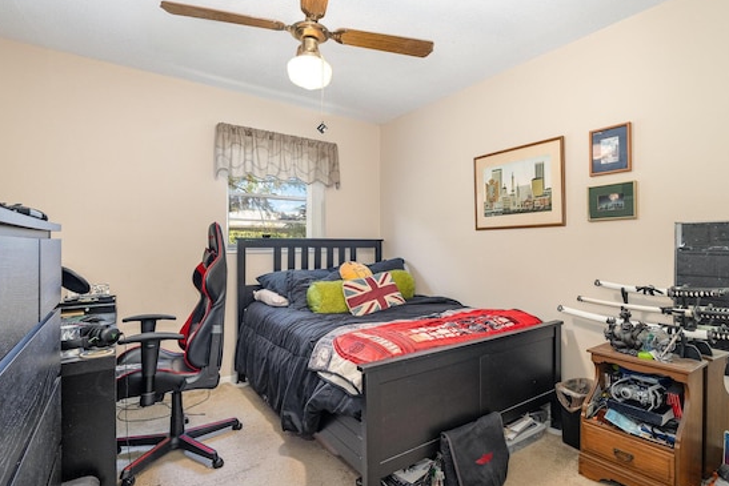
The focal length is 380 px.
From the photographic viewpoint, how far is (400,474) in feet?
6.16

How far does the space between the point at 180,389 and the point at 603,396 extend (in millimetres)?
2283

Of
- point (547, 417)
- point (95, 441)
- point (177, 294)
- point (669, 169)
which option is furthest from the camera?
point (177, 294)

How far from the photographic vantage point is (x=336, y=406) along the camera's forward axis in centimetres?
180

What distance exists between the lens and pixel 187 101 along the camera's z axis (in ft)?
10.8

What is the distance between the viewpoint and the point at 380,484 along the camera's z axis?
1664 millimetres

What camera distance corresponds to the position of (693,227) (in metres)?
1.94

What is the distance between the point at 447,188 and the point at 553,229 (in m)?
1.10

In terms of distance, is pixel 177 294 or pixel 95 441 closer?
pixel 95 441

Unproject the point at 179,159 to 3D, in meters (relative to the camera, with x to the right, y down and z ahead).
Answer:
(-1.54, -0.70, 3.27)

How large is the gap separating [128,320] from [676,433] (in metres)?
2.98

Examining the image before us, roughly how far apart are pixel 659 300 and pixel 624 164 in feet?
2.72

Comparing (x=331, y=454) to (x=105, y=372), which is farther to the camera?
(x=331, y=454)

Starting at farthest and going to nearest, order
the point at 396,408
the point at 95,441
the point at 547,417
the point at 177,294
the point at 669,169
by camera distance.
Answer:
the point at 177,294, the point at 547,417, the point at 669,169, the point at 396,408, the point at 95,441

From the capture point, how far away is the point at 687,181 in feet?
6.50

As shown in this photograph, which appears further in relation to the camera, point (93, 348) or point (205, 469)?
point (205, 469)

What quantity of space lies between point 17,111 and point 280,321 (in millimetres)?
2295

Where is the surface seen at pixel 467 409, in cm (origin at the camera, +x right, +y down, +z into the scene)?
(54, 87, 195)

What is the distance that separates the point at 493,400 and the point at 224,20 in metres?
2.33

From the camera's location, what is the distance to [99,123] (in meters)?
2.99

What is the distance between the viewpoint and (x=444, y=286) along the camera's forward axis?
3.49 metres

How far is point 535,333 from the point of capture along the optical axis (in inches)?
90.4

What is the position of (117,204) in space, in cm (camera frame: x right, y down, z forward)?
(-188, -30, 303)
